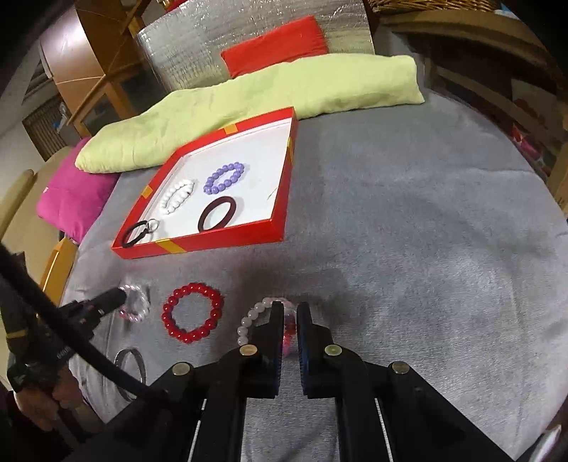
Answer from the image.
- more distant of the point at [239, 385] / the point at [140, 351]: The point at [140, 351].
- depth reading for the red box at [227, 242]: 199 mm.
- range to the point at [352, 103]: 308 mm.
- the point at [437, 383] z-depth: 97 mm.
